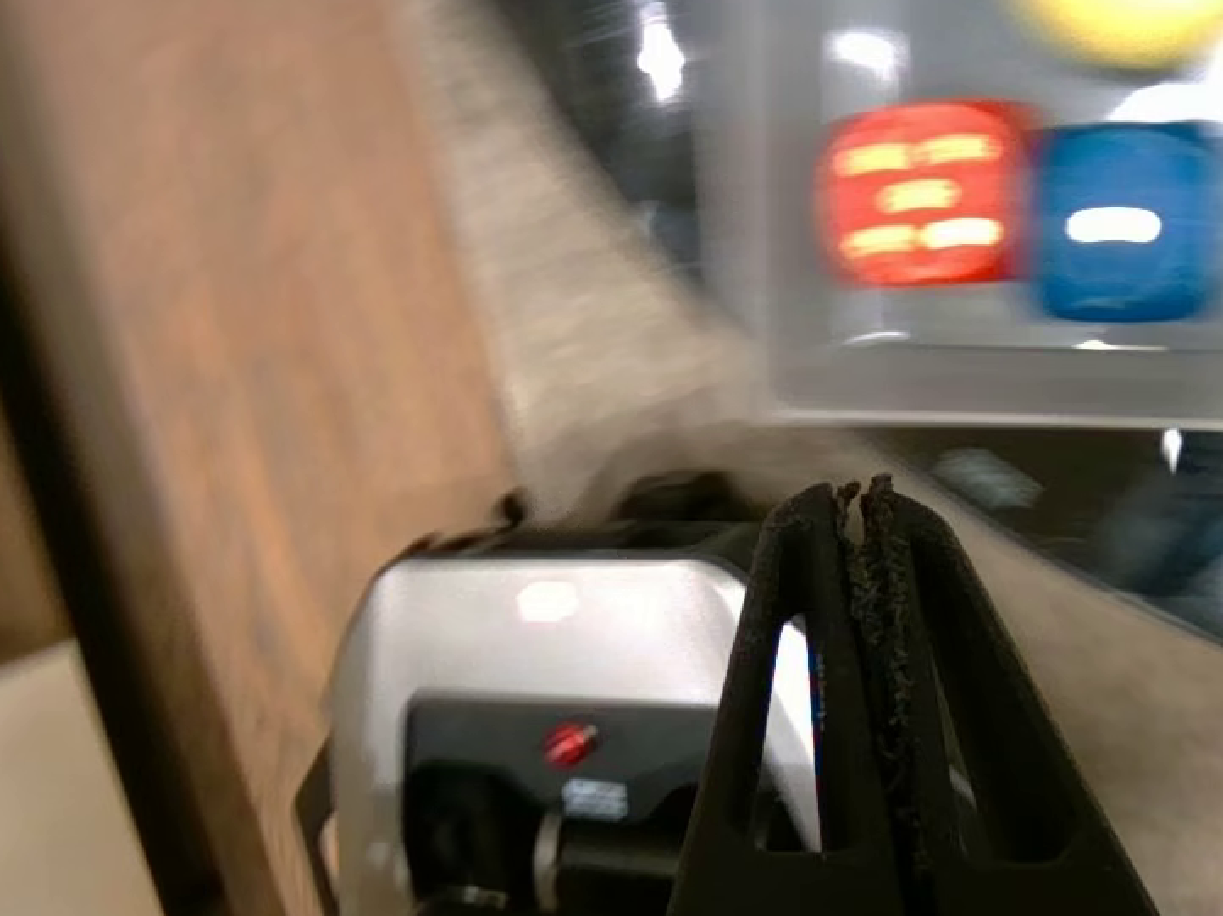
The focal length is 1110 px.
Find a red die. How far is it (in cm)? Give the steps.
Position in the image: (922, 166)
Endpoints: (820, 193), (1022, 193)
Apparent size = 1022 - 820 = 202 px
True size ≈ 5.5 cm
Distance = focal length × true size / apparent size = 1110 × 5.5 / 202 = 30.2 cm
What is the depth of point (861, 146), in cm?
30.4
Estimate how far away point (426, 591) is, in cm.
70.7
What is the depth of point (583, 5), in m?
0.375
